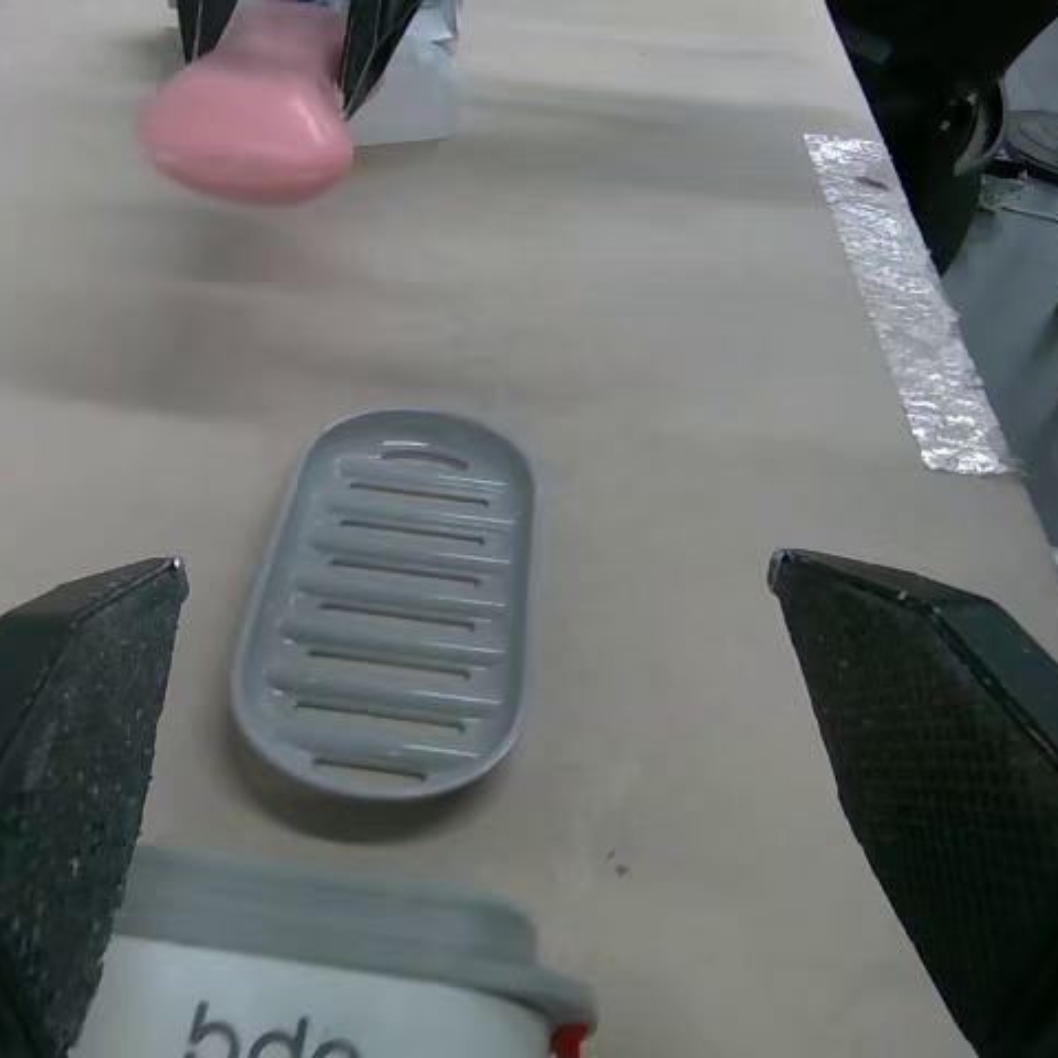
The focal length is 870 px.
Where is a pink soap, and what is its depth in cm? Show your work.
Position in the image: (245, 126)
Endpoints: (144, 111), (338, 98)
Apparent size = sqrt((338 - 144)**2 + (111 - 98)**2) = 194 px
Actual size ~ 4.2 cm
Depth = focal length * actual size / apparent size = 870 * 4.2 / 194 = 18.8 cm
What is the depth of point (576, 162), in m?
0.32
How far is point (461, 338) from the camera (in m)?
0.24
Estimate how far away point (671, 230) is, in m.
0.29
